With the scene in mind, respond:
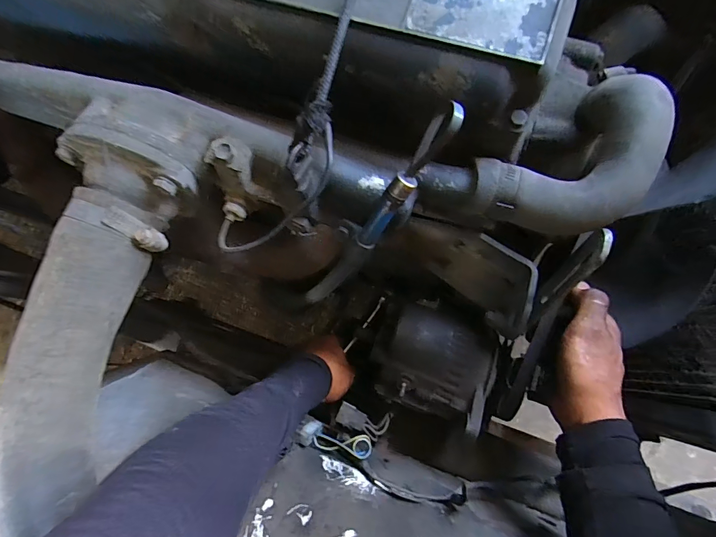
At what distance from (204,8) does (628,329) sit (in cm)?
46.3

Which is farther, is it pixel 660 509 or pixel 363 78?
pixel 660 509

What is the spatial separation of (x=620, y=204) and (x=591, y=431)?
18.2 cm

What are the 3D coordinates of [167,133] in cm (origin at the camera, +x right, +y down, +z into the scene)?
(-13.1, -9.2, 26.0)

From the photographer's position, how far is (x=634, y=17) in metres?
0.434

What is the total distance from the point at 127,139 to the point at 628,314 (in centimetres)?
47.3

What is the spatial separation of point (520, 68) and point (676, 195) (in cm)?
23.9

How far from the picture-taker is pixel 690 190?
0.334 metres

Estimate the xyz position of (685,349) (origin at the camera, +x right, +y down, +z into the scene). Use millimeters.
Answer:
(326, 81, 378)

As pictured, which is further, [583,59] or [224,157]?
[583,59]

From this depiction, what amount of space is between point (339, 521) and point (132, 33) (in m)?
0.419

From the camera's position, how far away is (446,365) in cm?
39.4

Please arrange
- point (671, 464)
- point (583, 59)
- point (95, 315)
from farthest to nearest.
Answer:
1. point (671, 464)
2. point (583, 59)
3. point (95, 315)

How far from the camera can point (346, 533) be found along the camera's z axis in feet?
1.038

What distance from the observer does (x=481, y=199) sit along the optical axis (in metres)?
0.258

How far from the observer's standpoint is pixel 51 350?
0.783 feet

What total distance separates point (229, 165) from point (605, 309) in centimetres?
32.7

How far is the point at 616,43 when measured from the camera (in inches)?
17.77

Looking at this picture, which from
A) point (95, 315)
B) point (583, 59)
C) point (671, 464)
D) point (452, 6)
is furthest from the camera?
point (671, 464)

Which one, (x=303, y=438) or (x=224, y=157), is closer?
(x=224, y=157)

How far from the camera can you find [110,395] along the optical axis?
0.358 m

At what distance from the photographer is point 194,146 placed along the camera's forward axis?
258mm

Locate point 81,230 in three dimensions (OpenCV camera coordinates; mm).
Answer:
(-175, -24, 240)
